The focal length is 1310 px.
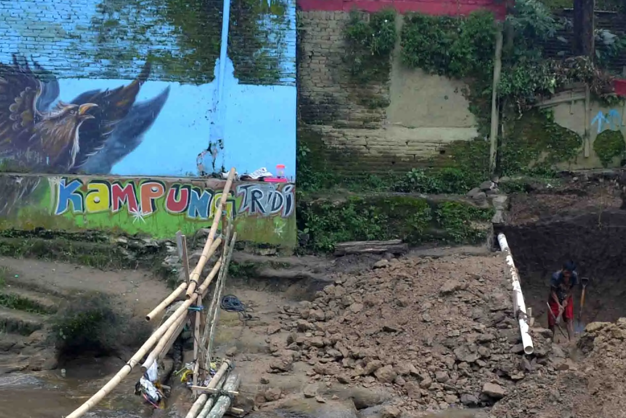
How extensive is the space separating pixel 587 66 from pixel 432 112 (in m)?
2.69

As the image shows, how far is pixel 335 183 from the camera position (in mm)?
21862

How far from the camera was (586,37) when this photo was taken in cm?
2314

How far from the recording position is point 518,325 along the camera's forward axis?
17.6 metres

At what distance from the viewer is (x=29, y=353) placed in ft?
59.3

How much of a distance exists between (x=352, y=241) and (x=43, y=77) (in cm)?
559

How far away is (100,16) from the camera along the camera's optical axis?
21.3 m

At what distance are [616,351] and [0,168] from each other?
1007 centimetres

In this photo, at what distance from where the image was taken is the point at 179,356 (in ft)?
58.0

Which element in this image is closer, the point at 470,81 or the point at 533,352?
the point at 533,352

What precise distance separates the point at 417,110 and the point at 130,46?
4.87 metres

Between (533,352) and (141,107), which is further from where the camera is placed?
(141,107)

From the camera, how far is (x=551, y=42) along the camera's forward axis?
2359 centimetres

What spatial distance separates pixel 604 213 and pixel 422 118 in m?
3.43

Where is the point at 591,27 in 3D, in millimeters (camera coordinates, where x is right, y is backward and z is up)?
(4891, -23020, 3182)

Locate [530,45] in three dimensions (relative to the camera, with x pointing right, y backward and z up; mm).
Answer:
(3668, -22072, 2747)

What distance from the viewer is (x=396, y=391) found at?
16.8m

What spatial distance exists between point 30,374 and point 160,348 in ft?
13.9

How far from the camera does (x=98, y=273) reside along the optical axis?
772 inches

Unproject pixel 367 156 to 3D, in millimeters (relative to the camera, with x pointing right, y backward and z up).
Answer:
(919, -22095, 888)

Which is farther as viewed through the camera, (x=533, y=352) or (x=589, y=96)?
(x=589, y=96)
